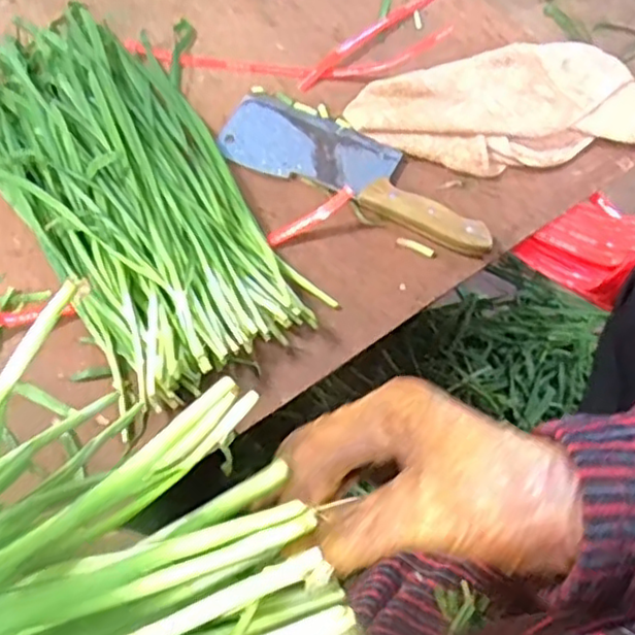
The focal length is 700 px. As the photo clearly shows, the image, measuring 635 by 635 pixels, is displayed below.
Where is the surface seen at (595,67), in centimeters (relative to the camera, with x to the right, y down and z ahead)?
(27.1, -24.4, 67.7)

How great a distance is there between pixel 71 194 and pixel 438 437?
42.0 cm

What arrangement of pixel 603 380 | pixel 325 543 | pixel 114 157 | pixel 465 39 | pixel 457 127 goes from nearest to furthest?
pixel 325 543, pixel 603 380, pixel 114 157, pixel 457 127, pixel 465 39

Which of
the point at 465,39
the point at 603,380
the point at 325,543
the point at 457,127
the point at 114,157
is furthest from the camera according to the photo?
the point at 465,39

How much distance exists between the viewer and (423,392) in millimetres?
291

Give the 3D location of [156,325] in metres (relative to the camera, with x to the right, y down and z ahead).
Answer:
(-0.125, 0.006, 0.542)

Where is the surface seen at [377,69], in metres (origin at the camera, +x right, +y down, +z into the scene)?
(0.060, -0.246, 0.693)

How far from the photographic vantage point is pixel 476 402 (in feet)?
2.55

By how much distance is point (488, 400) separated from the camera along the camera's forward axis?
2.547 ft

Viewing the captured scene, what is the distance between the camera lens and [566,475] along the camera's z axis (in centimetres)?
27.0

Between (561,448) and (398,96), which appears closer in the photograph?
(561,448)

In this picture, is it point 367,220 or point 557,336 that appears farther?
point 557,336

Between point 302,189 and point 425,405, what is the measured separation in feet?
1.29

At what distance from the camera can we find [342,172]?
0.65 m

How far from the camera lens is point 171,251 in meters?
0.56

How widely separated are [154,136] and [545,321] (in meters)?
0.59

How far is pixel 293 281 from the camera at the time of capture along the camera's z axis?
0.58m

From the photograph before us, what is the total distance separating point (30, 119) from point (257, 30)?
265 millimetres

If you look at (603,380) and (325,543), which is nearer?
(325,543)

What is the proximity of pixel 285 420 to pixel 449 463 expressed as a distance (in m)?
0.48

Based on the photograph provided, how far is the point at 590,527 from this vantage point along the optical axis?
0.26 metres

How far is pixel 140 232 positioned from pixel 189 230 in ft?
0.13

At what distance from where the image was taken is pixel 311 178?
0.65m
